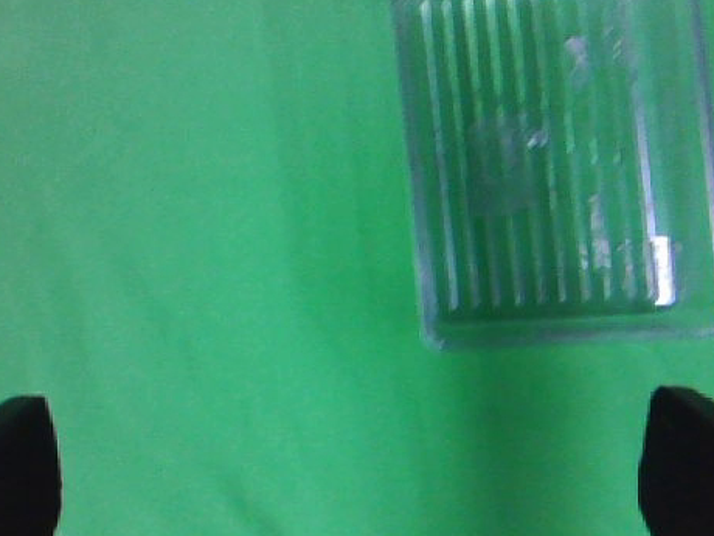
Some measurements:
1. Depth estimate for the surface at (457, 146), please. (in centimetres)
38.8 centimetres
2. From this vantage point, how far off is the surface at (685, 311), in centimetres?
38.4 centimetres
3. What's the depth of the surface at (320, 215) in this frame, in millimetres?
393 millimetres
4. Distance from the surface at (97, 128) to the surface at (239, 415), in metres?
0.167 metres
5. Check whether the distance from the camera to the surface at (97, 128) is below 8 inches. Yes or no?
No
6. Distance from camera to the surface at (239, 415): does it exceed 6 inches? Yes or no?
Yes
